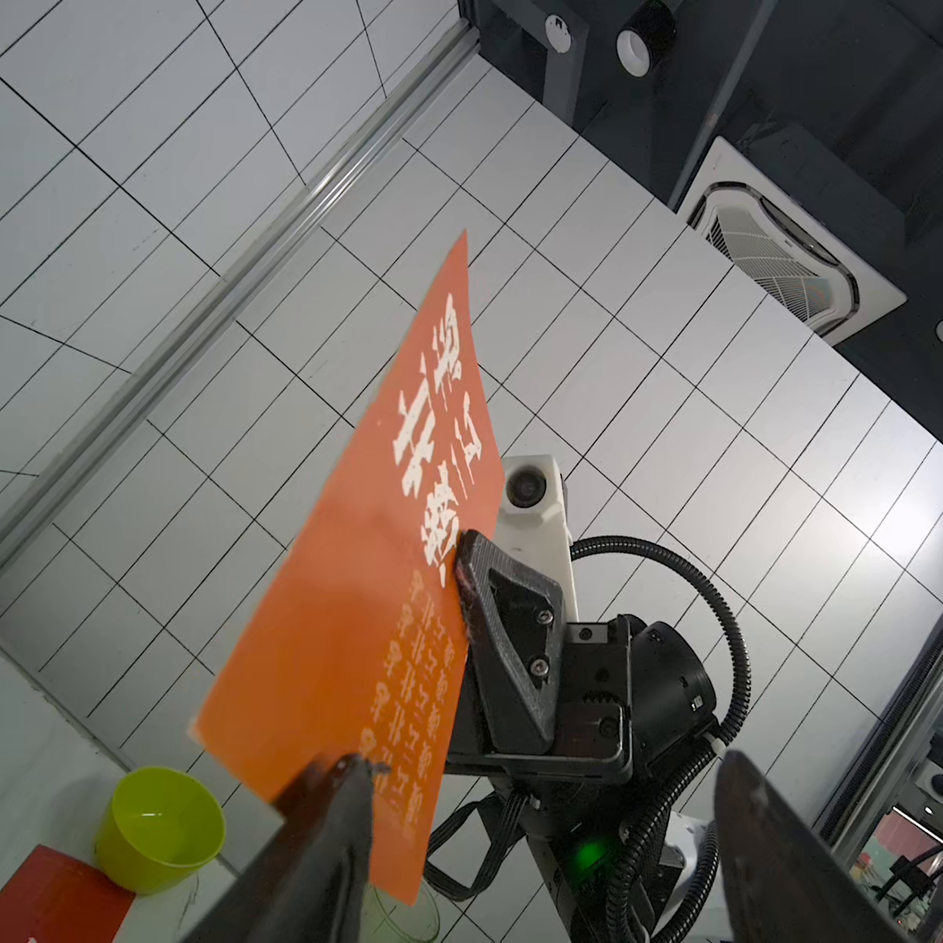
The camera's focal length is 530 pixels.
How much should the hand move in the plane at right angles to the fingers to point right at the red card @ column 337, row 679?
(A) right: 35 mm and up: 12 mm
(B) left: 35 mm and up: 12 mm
B
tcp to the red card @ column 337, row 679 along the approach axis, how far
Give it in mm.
9 mm
